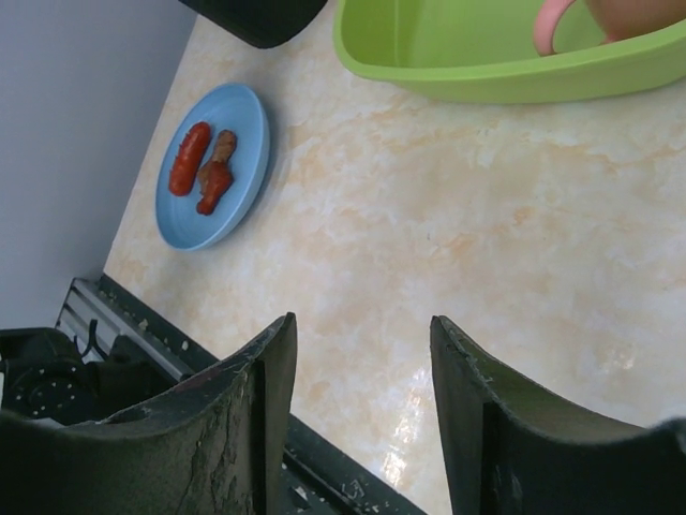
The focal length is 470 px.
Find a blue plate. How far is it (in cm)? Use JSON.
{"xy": [232, 109], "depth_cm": 53.9}
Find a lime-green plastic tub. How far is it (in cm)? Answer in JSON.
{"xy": [446, 47], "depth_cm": 38.3}
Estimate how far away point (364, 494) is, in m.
0.34
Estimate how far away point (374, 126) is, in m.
0.41
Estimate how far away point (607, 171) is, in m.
0.29
